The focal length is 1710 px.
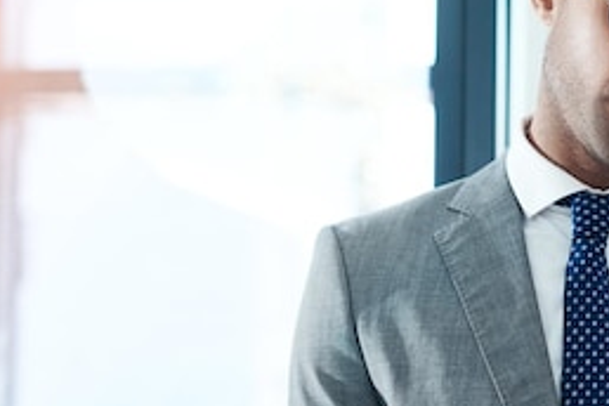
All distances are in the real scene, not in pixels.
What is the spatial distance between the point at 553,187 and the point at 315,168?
1.76 feet

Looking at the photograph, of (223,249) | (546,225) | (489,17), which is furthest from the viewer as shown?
(489,17)

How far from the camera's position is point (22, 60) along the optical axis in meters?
1.58

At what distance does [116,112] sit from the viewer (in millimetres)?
1736

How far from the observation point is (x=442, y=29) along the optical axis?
2235mm

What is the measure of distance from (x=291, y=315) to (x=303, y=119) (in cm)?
24

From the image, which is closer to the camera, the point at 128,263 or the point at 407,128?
the point at 128,263

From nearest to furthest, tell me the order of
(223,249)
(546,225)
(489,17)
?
(546,225) < (223,249) < (489,17)

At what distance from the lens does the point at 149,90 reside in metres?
1.80

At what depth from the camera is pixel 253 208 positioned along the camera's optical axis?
195 centimetres

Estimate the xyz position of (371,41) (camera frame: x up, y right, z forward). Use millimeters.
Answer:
(202, 84, 2144)

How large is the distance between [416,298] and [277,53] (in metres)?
0.56

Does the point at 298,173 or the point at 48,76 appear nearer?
the point at 48,76

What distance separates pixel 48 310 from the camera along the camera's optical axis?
5.25ft

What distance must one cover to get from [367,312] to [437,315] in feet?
0.21

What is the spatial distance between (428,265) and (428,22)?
0.75m

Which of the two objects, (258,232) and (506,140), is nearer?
(258,232)

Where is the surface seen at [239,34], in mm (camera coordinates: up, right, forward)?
(189, -72, 1941)

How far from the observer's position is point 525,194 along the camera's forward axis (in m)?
1.59

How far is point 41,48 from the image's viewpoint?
1.61 meters

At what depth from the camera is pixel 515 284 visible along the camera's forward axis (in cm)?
152

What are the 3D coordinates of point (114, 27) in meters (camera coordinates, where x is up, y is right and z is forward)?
(0.17, -0.19, 1.73)

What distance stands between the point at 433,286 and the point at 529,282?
0.29 ft
